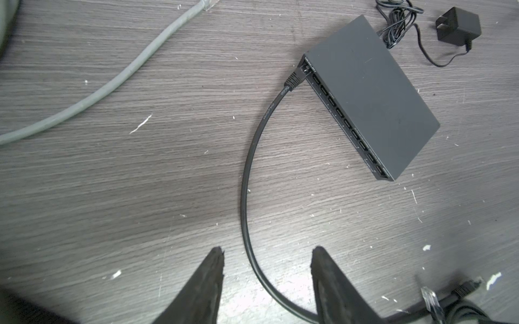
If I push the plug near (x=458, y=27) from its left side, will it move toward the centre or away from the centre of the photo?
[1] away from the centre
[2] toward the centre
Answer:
[1] away from the centre
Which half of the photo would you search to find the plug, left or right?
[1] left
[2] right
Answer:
[2] right
